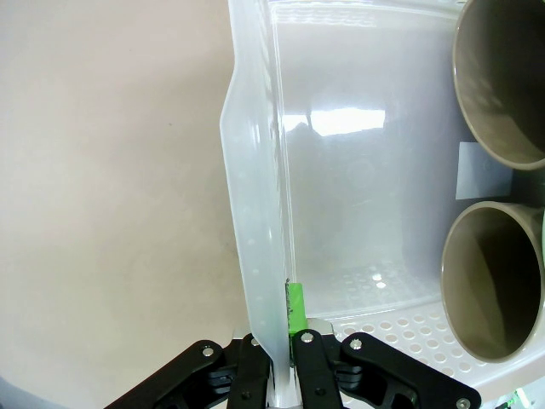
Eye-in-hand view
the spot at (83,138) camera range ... 16.9 centimetres
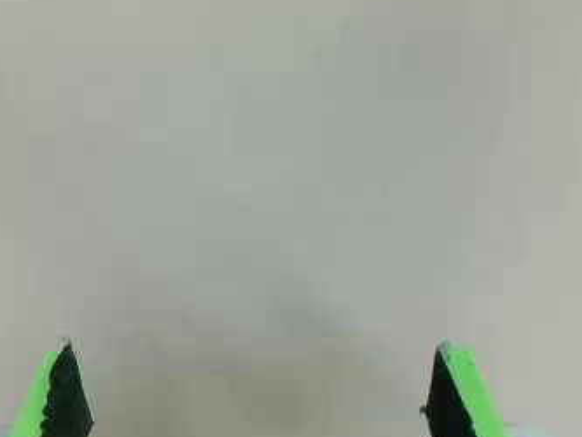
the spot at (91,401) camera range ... 23.6 centimetres
